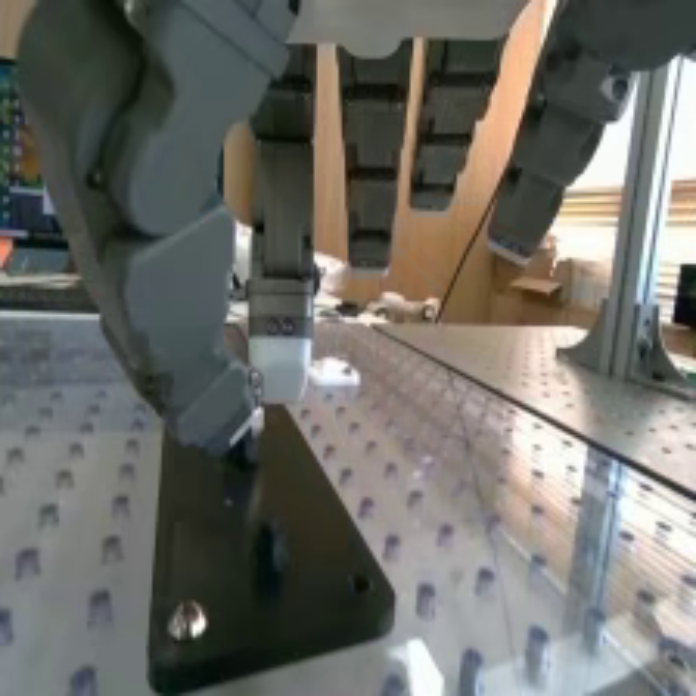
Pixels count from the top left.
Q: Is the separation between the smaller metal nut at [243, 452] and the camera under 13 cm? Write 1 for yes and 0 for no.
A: 0
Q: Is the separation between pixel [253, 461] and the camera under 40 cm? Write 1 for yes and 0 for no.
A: 1
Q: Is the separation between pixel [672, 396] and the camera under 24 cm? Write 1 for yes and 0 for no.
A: 0
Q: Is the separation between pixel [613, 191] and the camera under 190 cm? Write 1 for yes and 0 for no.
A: 0
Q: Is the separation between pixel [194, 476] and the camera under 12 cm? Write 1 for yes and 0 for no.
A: 0
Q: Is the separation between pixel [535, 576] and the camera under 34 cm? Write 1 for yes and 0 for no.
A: 1
